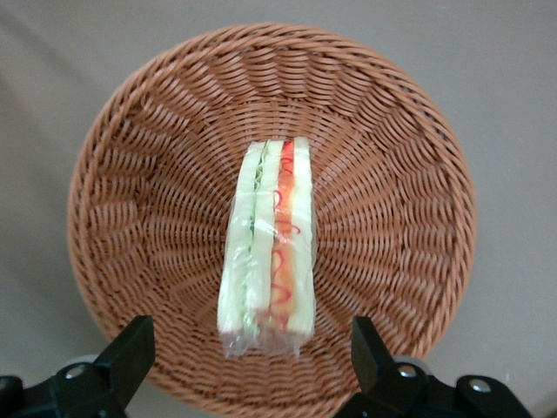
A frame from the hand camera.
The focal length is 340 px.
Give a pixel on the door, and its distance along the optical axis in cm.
Not visible
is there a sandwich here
Yes
